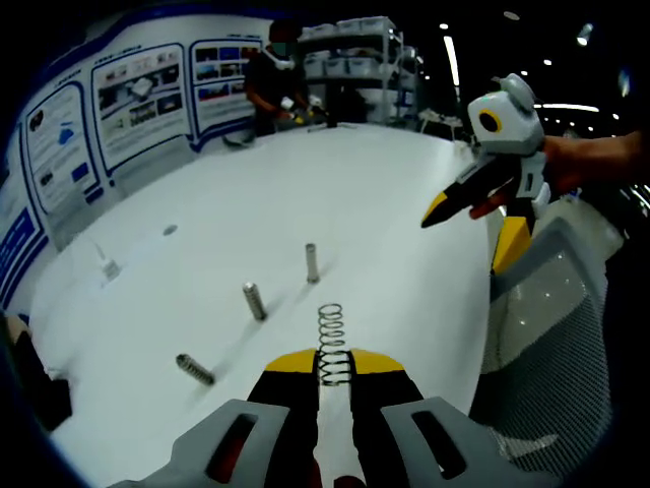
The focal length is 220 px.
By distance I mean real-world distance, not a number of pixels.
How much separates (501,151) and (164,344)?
45.5 centimetres

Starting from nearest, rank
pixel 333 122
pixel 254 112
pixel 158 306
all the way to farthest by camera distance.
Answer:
pixel 158 306 → pixel 333 122 → pixel 254 112

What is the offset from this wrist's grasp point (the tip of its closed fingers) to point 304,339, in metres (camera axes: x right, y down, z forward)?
(-0.030, 0.040, 0.105)

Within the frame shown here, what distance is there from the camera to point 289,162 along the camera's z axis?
687mm

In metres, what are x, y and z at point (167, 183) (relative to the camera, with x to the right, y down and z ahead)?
(-0.634, -0.258, 0.646)

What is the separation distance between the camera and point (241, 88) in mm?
1789

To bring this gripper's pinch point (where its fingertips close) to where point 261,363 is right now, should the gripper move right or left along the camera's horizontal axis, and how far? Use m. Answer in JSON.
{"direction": "left", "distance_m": 0.074}

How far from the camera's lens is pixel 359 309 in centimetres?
24.9

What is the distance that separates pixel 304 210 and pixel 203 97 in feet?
7.052

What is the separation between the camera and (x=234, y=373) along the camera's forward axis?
7.22 inches

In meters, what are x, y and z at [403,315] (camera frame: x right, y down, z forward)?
(0.091, 0.080, 0.240)

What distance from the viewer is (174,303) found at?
246mm

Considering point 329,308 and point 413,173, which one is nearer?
point 329,308

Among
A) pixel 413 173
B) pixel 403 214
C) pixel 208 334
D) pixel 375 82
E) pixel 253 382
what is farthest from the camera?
pixel 375 82

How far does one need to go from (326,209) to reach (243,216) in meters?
0.173

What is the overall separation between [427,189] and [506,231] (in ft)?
1.437

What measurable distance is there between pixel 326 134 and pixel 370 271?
3.486ft

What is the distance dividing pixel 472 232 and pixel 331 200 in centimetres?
31.0

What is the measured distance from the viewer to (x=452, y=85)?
3828mm

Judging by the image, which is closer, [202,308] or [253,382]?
[253,382]

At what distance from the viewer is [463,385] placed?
0.162 meters

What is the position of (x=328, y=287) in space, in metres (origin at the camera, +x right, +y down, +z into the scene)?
(0.000, 0.050, 0.278)

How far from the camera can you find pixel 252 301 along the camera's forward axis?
0.211 m

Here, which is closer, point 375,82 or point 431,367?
point 431,367

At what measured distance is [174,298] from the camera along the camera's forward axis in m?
0.253

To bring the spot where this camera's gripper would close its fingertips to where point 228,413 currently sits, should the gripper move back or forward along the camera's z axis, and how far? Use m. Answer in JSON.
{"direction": "back", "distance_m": 0.067}

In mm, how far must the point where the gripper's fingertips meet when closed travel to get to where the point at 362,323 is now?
127
